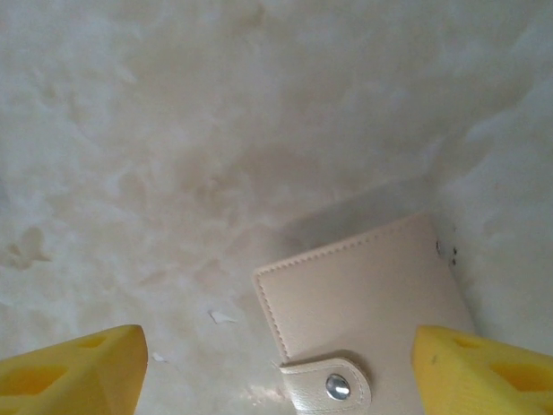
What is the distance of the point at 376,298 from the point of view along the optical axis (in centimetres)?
13.3

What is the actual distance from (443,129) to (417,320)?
2.99 inches

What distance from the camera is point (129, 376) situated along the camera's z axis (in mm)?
84

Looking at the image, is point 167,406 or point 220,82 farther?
point 167,406

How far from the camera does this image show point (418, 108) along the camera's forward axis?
14.5 cm

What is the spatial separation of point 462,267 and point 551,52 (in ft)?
0.28

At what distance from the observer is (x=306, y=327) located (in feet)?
0.47

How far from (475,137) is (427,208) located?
0.108ft

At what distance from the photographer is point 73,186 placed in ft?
0.75

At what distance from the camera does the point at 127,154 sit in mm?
208

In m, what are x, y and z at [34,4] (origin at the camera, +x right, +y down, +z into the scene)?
(-0.162, -0.136, 0.235)

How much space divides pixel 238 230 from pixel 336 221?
5.1cm

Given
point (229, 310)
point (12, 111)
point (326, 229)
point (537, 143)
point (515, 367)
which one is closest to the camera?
point (515, 367)

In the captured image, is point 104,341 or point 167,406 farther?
point 167,406

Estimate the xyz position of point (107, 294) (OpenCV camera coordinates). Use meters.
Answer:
(-0.106, 0.054, 0.219)

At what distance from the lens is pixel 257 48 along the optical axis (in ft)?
0.57

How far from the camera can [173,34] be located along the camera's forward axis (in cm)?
19.2

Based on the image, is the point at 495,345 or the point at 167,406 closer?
the point at 495,345

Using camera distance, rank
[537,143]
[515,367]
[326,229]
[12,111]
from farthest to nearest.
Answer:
[12,111] > [326,229] > [537,143] > [515,367]

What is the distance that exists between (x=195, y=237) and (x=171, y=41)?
0.355 ft

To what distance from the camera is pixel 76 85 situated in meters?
0.22

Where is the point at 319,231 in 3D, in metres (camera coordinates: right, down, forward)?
(0.020, 0.011, 0.164)

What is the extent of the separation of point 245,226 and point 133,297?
0.09 m
